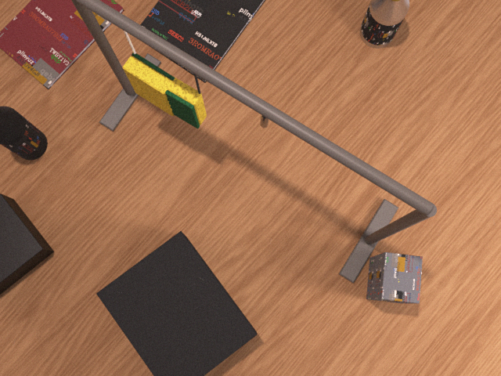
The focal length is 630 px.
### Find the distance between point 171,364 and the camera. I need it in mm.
The camera is 1000 mm from point 171,364.

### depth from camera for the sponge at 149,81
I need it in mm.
Depth: 887 mm.

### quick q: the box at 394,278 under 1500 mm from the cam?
yes

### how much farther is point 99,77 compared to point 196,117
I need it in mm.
Roughly 257 mm farther from the camera.

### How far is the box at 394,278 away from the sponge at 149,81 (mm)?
It's about 485 mm.

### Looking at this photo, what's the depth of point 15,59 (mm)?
Looks like 1181 mm.

